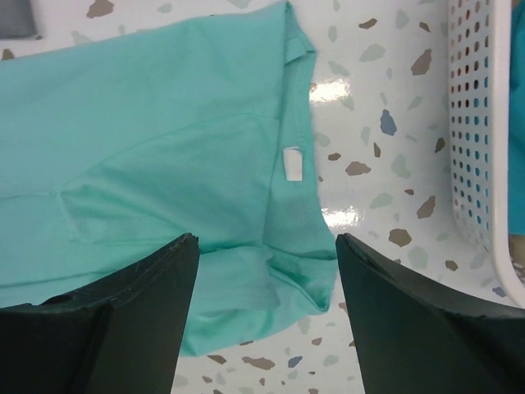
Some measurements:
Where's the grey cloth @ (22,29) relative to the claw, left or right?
Left for the grey cloth @ (22,29).
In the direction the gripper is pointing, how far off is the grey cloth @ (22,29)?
Something like 6.3 inches.
